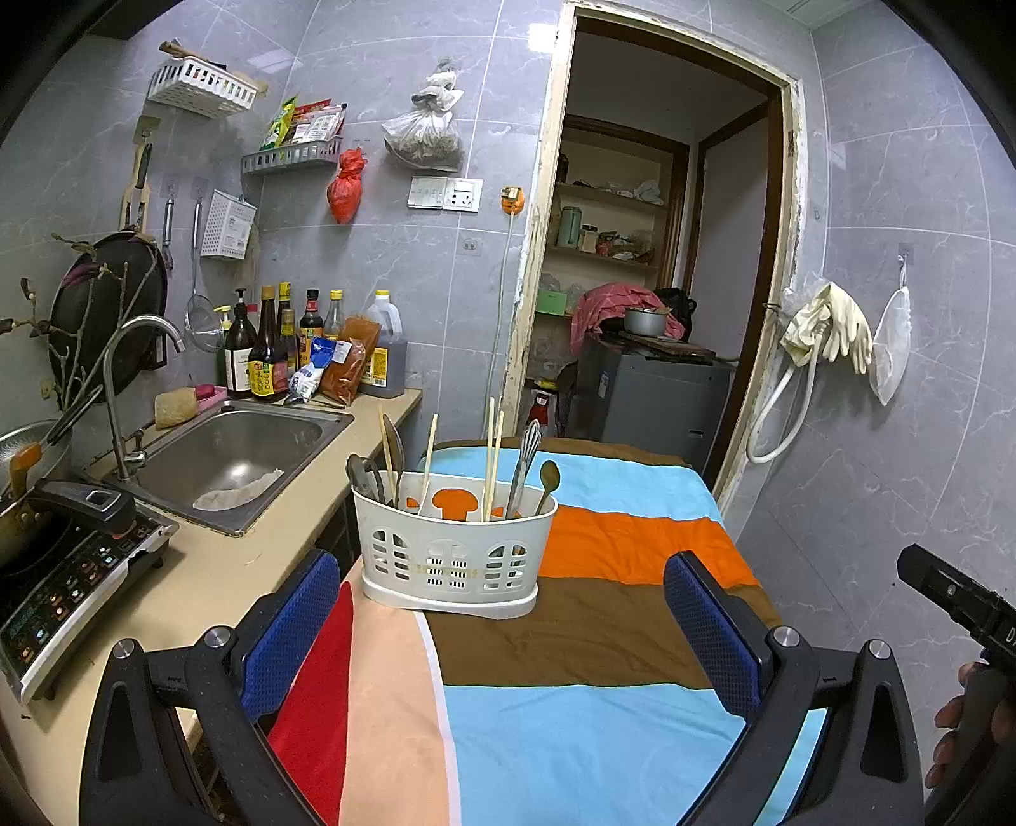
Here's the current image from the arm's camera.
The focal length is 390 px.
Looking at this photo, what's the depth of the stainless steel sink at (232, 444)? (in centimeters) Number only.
73.7

